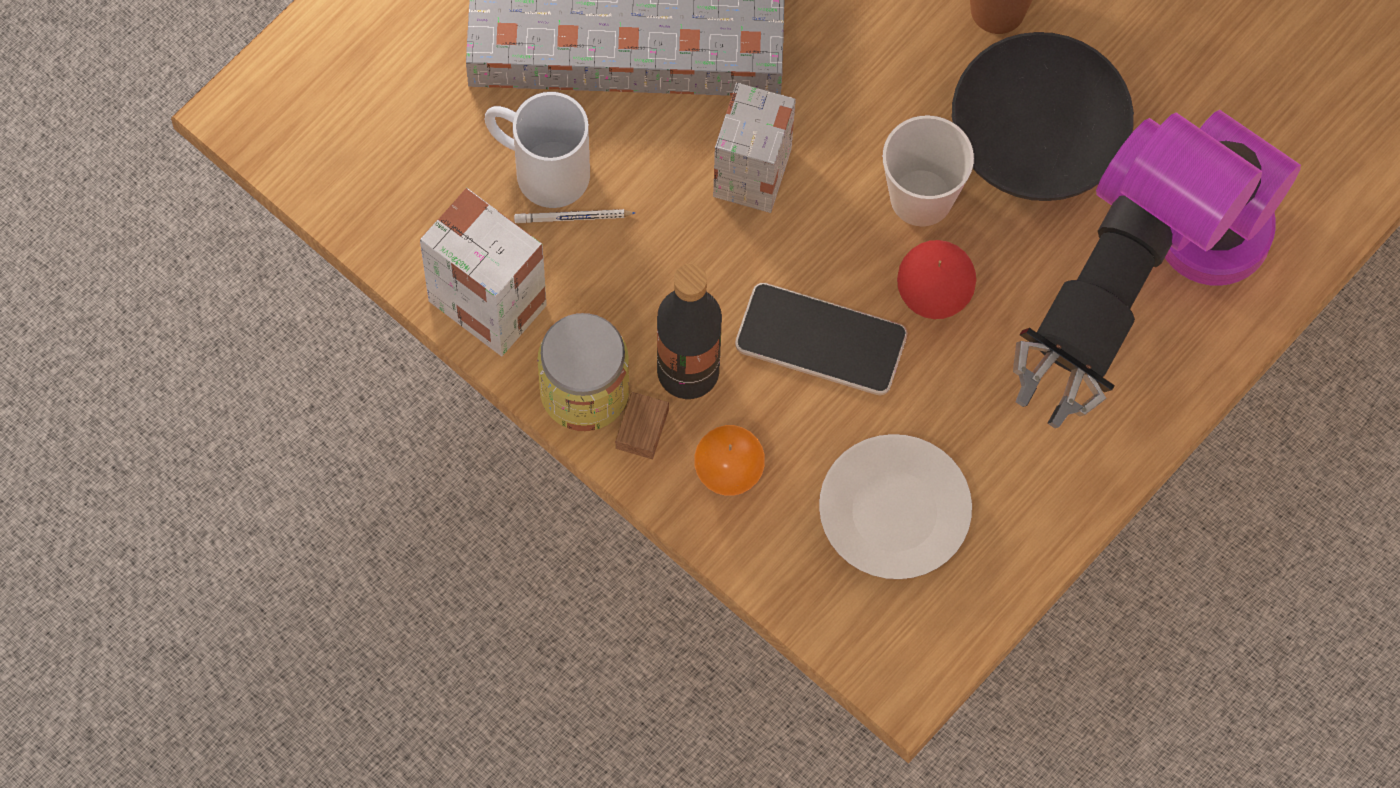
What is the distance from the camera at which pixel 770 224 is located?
3.778 m

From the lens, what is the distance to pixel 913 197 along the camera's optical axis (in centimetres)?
368.7

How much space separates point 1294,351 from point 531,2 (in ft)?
3.579

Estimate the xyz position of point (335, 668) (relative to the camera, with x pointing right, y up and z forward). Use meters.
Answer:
(-0.400, -0.301, 4.266)

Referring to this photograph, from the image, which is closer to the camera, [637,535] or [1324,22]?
[1324,22]

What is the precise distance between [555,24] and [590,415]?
40.5 cm

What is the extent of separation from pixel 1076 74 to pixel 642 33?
1.404ft

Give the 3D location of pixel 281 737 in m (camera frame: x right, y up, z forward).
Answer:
(-0.456, -0.374, 4.238)

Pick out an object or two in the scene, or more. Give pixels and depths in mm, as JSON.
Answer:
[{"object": "box", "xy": [753, 147], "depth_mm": 3677}, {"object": "mug", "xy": [547, 147], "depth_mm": 3799}]

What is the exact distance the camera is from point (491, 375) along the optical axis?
3720 mm

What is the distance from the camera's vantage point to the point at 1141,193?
342.4 centimetres

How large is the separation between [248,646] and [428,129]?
746 mm

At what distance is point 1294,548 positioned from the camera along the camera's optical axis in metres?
4.327

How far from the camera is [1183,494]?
434.8 centimetres

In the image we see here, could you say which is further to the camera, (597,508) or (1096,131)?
(597,508)

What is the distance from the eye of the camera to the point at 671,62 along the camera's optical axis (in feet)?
12.389

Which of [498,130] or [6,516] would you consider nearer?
[498,130]

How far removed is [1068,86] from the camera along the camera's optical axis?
3820mm
